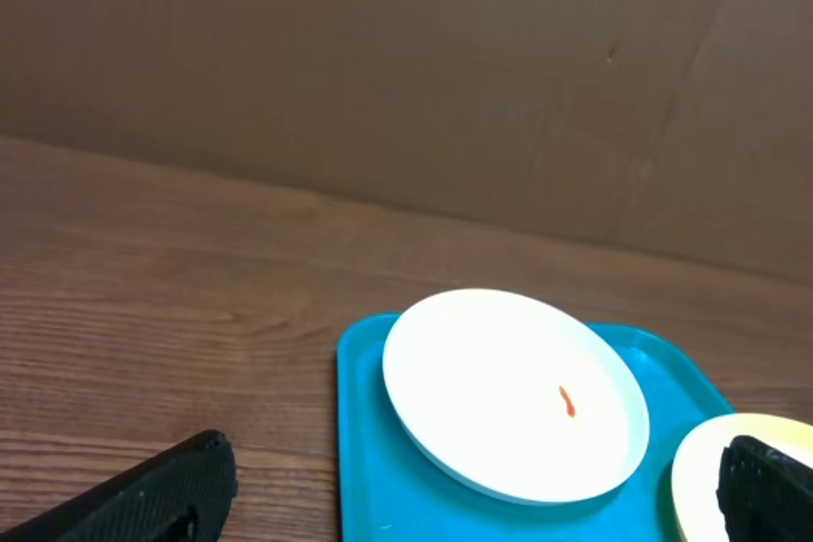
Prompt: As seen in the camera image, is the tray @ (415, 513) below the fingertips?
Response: Yes.

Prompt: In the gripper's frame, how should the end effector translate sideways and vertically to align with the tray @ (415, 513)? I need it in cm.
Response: Left by 3.2 cm, then down by 15.7 cm.

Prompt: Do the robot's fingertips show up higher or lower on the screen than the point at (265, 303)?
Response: Lower.

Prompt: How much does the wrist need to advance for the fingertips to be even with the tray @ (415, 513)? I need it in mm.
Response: 115 mm.

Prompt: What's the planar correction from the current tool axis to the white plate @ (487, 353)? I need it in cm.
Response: Right by 0.8 cm, then down by 14.5 cm.

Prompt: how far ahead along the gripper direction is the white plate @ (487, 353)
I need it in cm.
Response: 24.6 cm.

